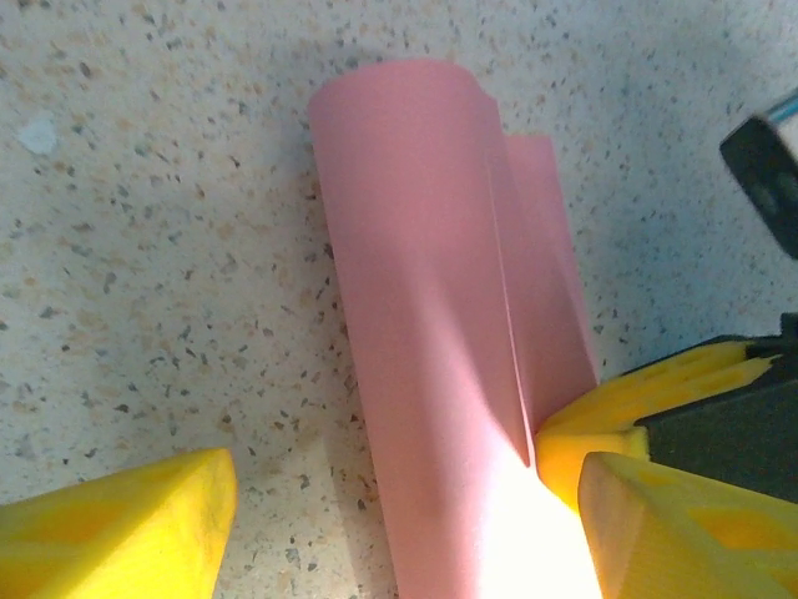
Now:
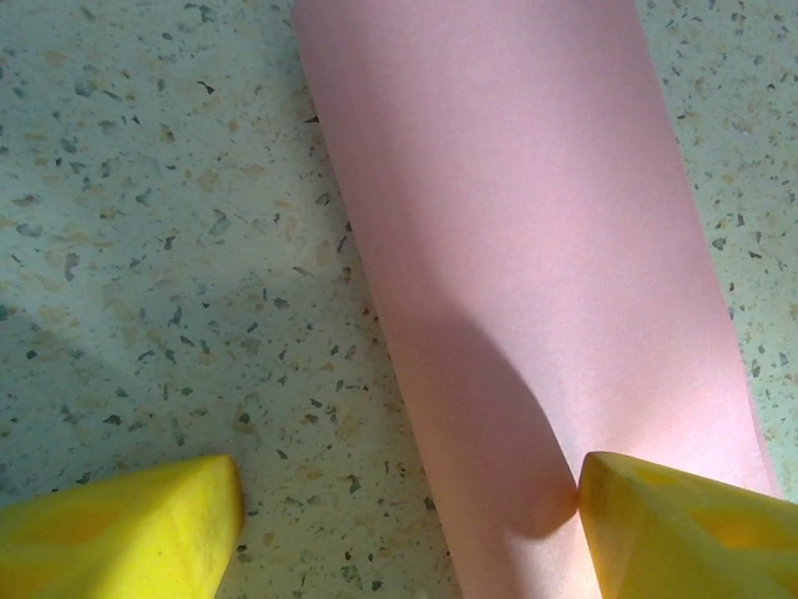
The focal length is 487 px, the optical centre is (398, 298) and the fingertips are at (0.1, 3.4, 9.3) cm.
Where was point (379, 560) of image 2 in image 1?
[316, 547]
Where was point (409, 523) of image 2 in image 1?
[343, 519]
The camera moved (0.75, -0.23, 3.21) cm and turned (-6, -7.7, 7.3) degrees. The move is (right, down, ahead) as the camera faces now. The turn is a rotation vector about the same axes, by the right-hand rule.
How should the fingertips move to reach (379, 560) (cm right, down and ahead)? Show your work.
In image 1: (316, 547)
Lens distortion: small
Corrected for the turn = (316, 547) rotated by (6, 7.7, -7.3) degrees = (412, 488)
Shift in y = 488 - 560 = -72 px
Pixels from centre = 488 - 298 = 190 px
Depth = (focal length × move down - pixels from centre × move ahead) / shift = (487 × (-0.23) - 190 × 3.21) / (-72) = (-112.01 - 609.9) / (-72) = -721.91 / (-72) = 10.0 cm
Right of the camera = (x - centre x) × depth / focal length = (379 - 398) × 10.0 / 487 = -0.4 cm
Down from the camera = (y - centre y) × depth / focal length = (560 - 298) × 10.0 / 487 = 5.4 cm
Offset = (right, down, depth) - fingertips = (-0.4, 5.4, 10.0) - (0.1, 3.4, 9.3) = (-0.5, 2.0, 0.7) cm
If I closed now, would that point be between the fingertips? no
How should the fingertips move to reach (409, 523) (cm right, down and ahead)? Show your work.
In image 1: (343, 519)
Lens distortion: small
Corrected for the turn = (343, 519) rotated by (6, 7.7, -7.3) degrees = (434, 461)
Shift in y = 461 - 523 = -62 px
Pixels from centre = 461 - 298 = 163 px
Depth = (focal length × move down - pixels from centre × move ahead) / shift = (487 × (-0.23) - 163 × 3.21) / (-62) = (-112.01 - 523.23) / (-62) = -635.24 / (-62) = 10.2 cm
Right of the camera = (x - centre x) × depth / focal length = (409 - 398) × 10.2 / 487 = 0.2 cm
Down from the camera = (y - centre y) × depth / focal length = (523 - 298) × 10.2 / 487 = 4.7 cm
Offset = (right, down, depth) - fingertips = (0.2, 4.7, 10.2) - (0.1, 3.4, 9.3) = (0.1, 1.3, 0.9) cm
If I closed now, would that point be between the fingertips? maybe
